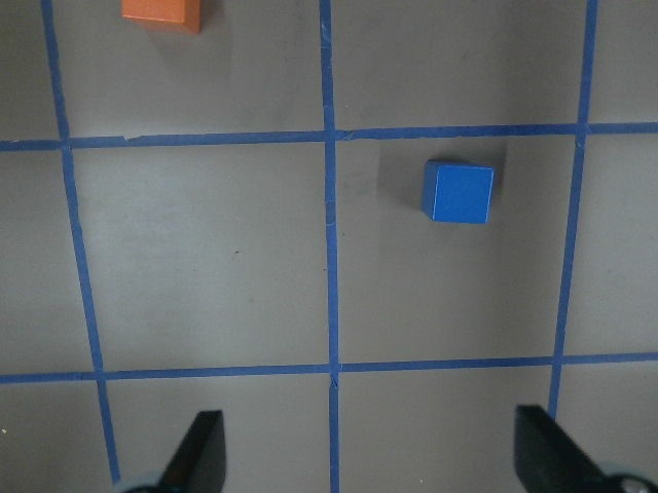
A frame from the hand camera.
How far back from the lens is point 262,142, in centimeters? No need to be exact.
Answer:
45 centimeters
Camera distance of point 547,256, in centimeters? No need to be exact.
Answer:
48 centimeters
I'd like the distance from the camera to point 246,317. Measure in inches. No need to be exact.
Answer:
19 inches
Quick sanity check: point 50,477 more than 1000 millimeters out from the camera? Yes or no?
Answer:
no
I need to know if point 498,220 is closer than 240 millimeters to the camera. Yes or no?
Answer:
no
